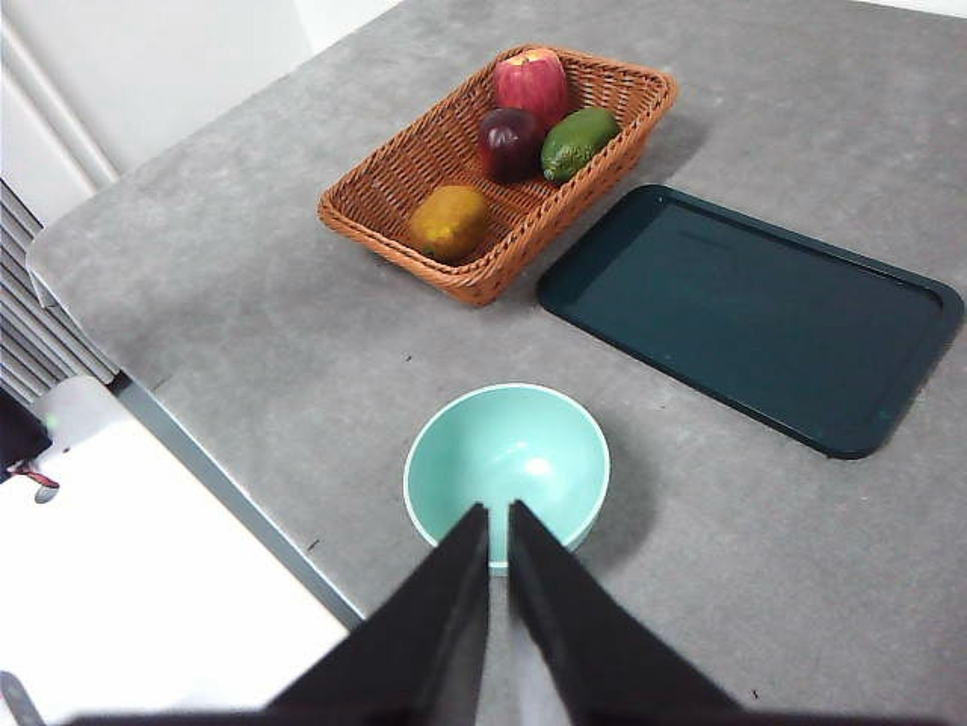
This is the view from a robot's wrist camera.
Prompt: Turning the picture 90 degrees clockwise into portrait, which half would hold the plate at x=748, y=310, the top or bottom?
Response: bottom

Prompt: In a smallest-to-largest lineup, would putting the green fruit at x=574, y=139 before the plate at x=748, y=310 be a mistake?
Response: no

